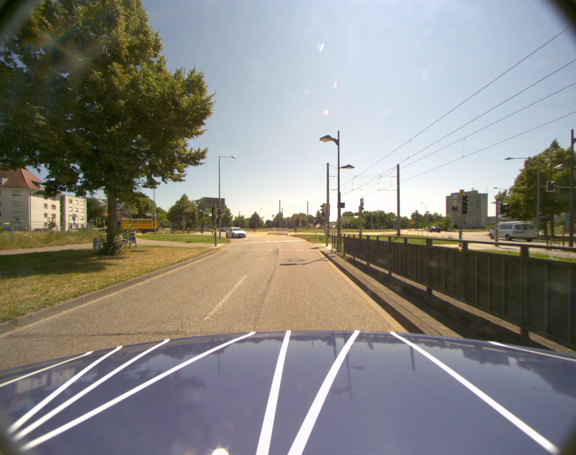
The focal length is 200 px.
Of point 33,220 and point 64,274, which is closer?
point 64,274

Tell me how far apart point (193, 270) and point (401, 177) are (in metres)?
23.6

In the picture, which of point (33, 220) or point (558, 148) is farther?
point (33, 220)

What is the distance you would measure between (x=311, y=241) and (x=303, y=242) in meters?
1.27

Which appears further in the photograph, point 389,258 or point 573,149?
point 573,149

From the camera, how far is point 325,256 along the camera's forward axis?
10.0m

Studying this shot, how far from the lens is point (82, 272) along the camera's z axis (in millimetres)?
7042

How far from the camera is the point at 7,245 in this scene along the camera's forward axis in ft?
46.3

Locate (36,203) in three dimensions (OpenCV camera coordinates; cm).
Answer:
(-6860, -718, 5500)

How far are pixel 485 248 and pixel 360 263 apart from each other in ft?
43.9

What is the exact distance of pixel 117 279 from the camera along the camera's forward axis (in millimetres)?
5986

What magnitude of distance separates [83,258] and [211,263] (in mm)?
6028

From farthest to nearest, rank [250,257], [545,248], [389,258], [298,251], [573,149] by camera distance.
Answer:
[573,149], [545,248], [298,251], [250,257], [389,258]

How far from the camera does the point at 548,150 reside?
102 ft

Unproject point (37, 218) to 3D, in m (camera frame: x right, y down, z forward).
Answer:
(-68.66, -3.17, 55.12)

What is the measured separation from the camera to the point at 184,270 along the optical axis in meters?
8.13

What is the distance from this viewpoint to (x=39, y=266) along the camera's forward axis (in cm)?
811

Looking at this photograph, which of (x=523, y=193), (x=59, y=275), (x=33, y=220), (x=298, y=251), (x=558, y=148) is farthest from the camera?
(x=33, y=220)

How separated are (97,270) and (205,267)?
3.58 metres

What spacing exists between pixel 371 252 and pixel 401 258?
1689 millimetres

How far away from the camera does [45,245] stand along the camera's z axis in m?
16.0

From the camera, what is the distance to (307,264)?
28.0ft

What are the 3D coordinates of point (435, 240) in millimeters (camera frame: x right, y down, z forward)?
(13403, 974, 18585)
